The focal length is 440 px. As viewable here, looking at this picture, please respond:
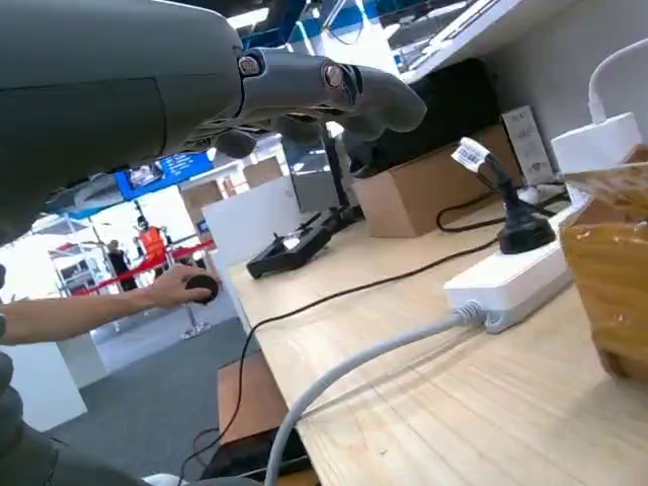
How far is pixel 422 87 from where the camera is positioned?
2.308 ft

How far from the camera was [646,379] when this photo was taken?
189 mm

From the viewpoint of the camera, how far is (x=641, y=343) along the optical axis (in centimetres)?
17.4

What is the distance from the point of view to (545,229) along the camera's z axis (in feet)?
1.027
